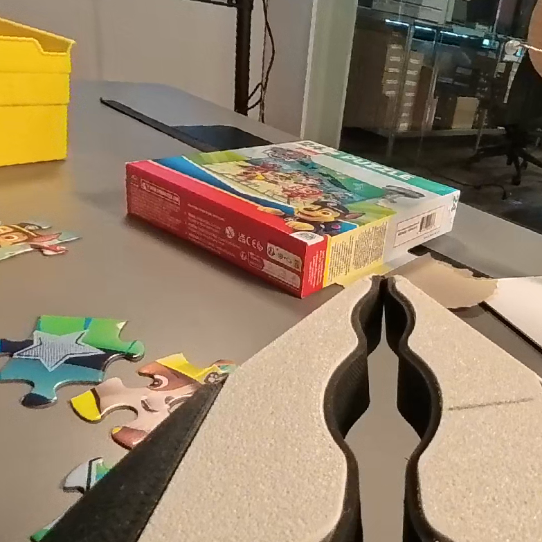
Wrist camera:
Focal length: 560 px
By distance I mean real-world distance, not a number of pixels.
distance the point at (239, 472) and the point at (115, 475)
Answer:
18 millimeters
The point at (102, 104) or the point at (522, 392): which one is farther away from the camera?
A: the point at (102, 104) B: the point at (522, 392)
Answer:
A
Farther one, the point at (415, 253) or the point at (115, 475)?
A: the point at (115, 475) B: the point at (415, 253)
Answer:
B
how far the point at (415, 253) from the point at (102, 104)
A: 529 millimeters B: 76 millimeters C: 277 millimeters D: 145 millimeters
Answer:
A
